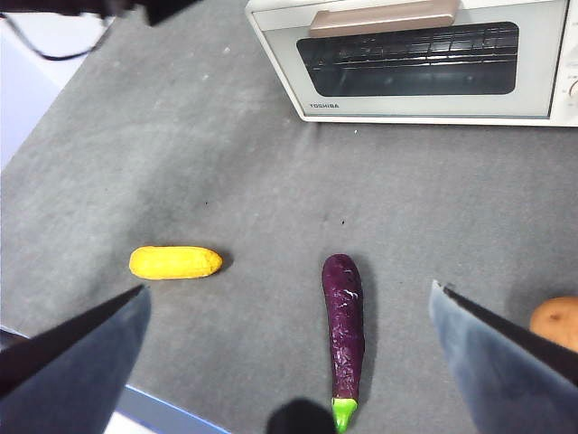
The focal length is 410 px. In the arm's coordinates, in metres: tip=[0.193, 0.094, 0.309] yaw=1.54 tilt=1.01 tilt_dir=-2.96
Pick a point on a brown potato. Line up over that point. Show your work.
Brown potato: pixel (554, 318)
Going straight down, the gripper lands at: (398, 426)
Gap right in the image ≈ 0.135 m
Gap up in the image ≈ 0.064 m
Image right, in the arm's axes = (cos(yaw), sin(yaw)) = (cos(1.54), sin(1.54)) = (0.031, 1.000)
Image up, in the arm's axes = (-sin(yaw), cos(yaw)) = (-1.000, 0.031)
Move = gap right × image right + gap up × image up = 0.135 × (0.031, 1.000) + 0.064 × (-1.000, 0.031) = (-0.060, 0.137) m
New position = tip + move = (0.193, 0.094) + (-0.060, 0.137) = (0.133, 0.231) m
Distance to move = √((-0.060)² + 0.137²) = 0.150 m
Lined up before the move (within 0.02 m)? 0.150 ≥ 0.02, so no
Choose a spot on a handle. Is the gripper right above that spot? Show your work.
Handle: pixel (426, 14)
Going straight down, the gripper lands at: (398, 426)
Gap right in the image ≈ 0.083 m
Gap up in the image ≈ 0.277 m
Image right, in the arm's axes = (cos(yaw), sin(yaw)) = (cos(1.54), sin(1.54)) = (0.031, 1.000)
Image up, in the arm's axes = (-sin(yaw), cos(yaw)) = (-1.000, 0.031)
Move = gap right × image right + gap up × image up = 0.083 × (0.031, 1.000) + 0.277 × (-1.000, 0.031) = (-0.274, 0.092) m
New position = tip + move = (0.193, 0.094) + (-0.274, 0.092) = (-0.081, 0.186) m
Distance to move = √((-0.274)² + 0.092²) = 0.289 m
Lined up (within 0.02 m)? 0.289 ≥ 0.02, so no
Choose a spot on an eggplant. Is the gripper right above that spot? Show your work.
Eggplant: pixel (340, 275)
Going straight down, the gripper lands at: (398, 426)
Gap right in the image ≈ -0.036 m
Gap up in the image ≈ 0.133 m
Image right, in the arm's axes = (cos(yaw), sin(yaw)) = (cos(1.54), sin(1.54)) = (0.031, 1.000)
Image up, in the arm's axes = (-sin(yaw), cos(yaw)) = (-1.000, 0.031)
Move = gap right × image right + gap up × image up = -0.036 × (0.031, 1.000) + 0.133 × (-1.000, 0.031) = (-0.134, -0.032) m
New position = tip + move = (0.193, 0.094) + (-0.134, -0.032) = (0.059, 0.062) m
Distance to move = √((-0.134)² + (-0.032)²) = 0.138 m
Lined up (within 0.02 m)? 0.138 ≥ 0.02, so no
